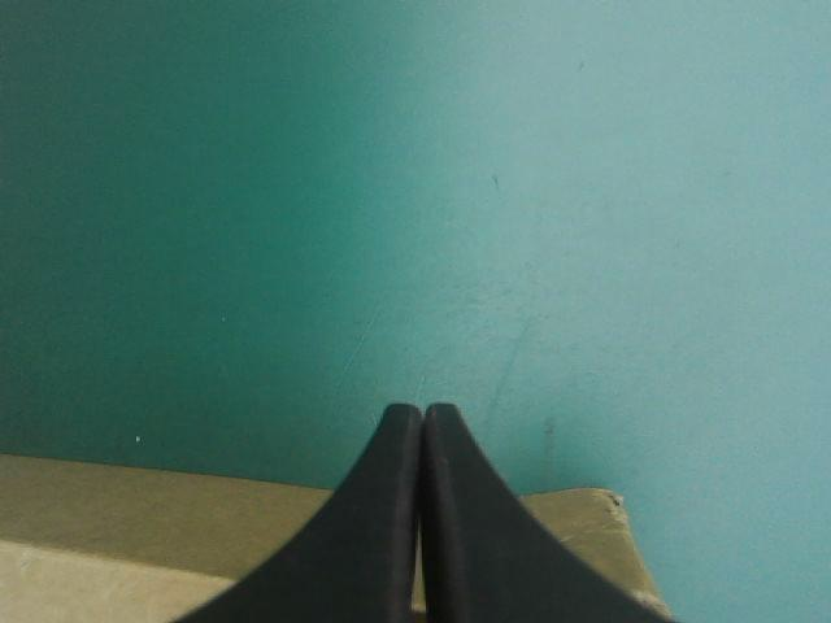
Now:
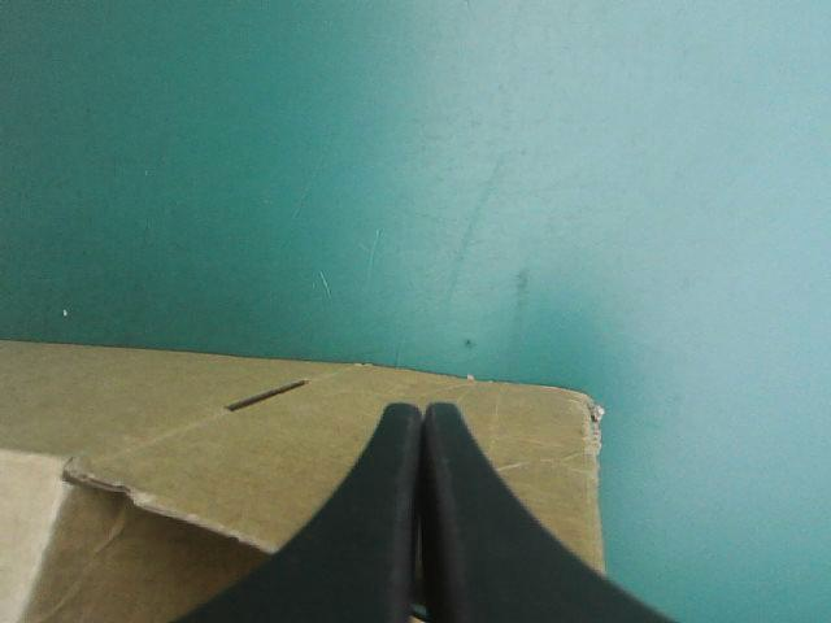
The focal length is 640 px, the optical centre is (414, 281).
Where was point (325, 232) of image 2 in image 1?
[376, 377]
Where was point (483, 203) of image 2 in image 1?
[514, 357]
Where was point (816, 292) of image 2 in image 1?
[797, 448]
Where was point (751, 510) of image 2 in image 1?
out of view
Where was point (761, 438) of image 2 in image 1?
[759, 576]
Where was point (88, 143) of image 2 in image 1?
[174, 291]
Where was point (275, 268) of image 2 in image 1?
[331, 406]
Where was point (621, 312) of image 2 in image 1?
[634, 458]
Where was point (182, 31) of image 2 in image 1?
[263, 205]
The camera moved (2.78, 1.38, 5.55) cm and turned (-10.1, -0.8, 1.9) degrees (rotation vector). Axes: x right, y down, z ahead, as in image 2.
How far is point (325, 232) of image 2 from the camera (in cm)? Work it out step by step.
Same point in image 1: (376, 377)
Lens distortion: small
Without the rotation = (376, 377) rotated by (10.1, 0.8, -1.9) degrees = (387, 265)
Disparity in x = 387 - 325 = 62 px
Pixels from centre = 387 - 414 = -27 px
Depth = (focal length * move right - pixels from centre * move ahead) / disparity = (640 * 2.78 - (-27) * 5.55) / 62 = (1779.2 - (-149.85)) / 62 = 1929.05 / 62 = 31.1 cm
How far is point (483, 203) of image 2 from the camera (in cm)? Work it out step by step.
Same point in image 1: (514, 357)
Lens distortion: small
Without the rotation = (514, 357) rotated by (10.1, 0.8, -1.9) degrees = (523, 240)
Disparity in x = 523 - 483 = 40 px
Pixels from centre = 523 - 414 = 109 px
Depth = (focal length * move right - pixels from centre * move ahead) / disparity = (640 * 2.78 - 109 * 5.55) / 40 = (1779.2 - 604.95) / 40 = 1174.25 / 40 = 29.4 cm
